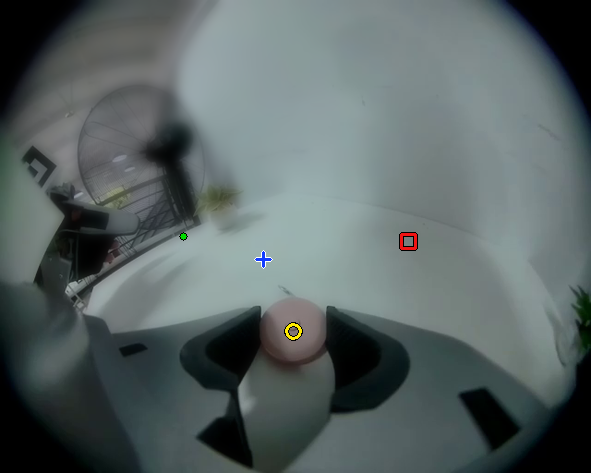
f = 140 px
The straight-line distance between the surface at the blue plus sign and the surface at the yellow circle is 0.106 m.
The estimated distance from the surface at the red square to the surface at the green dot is 0.434 m.
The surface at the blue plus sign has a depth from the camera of 0.182 m.
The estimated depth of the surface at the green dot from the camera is 0.258 m.
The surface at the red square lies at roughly 0.193 m from the camera.
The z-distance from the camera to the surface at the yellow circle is 0.093 m.
